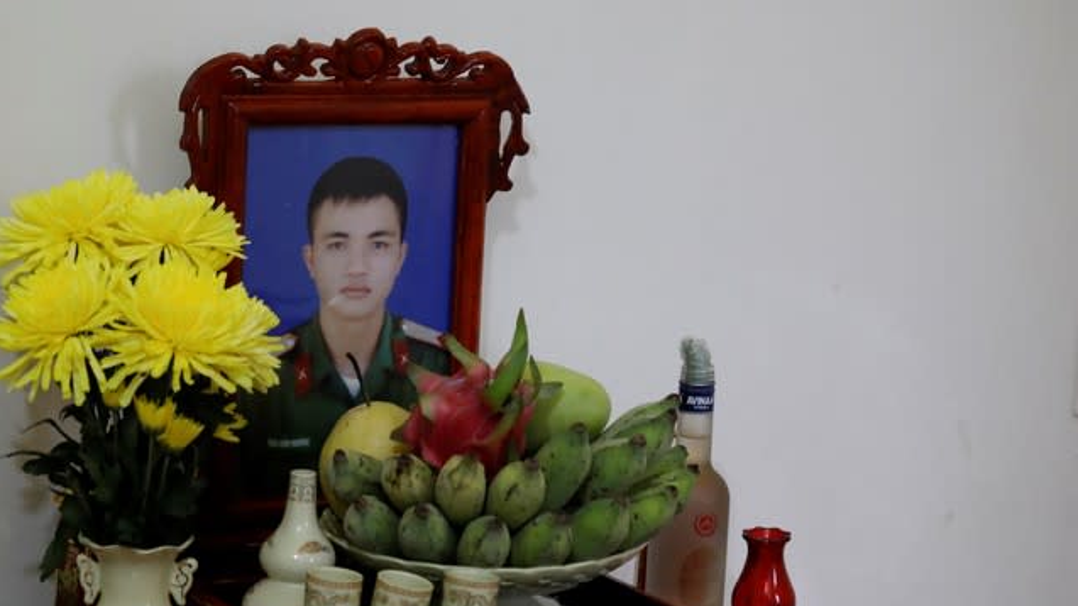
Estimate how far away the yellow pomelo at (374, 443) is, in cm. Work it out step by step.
Endpoints: (407, 410), (323, 496)
Real span: about 9.3 cm
Span in the image = sqrt((407 - 323)^2 + (496 - 410)^2) = 120 px
Focal length: about 3090 px
Distance from the camera = focal length * real span / span in the image = 3090 * 9.3 / 120 = 239.5 cm
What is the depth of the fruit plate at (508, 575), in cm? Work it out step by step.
Endpoints: (321, 528), (636, 559)
Real span: about 23.8 cm
Span in the image = sqrt((636 - 321)^2 + (559 - 528)^2) = 317 px
Distance from the camera = focal length * real span / span in the image = 3090 * 23.8 / 317 = 232.0 cm
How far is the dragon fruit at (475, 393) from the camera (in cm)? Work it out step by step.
Endpoints: (520, 308), (520, 456)
Real span: about 11.3 cm
Span in the image = 456 - 308 = 148 px
Distance from the camera = focal length * real span / span in the image = 3090 * 11.3 / 148 = 235.9 cm
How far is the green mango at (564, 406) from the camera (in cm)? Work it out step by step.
Endpoints: (536, 361), (536, 450)
Real span: about 7.0 cm
Span in the image = 450 - 361 = 89 px
Distance from the camera = focal length * real span / span in the image = 3090 * 7.0 / 89 = 243.0 cm
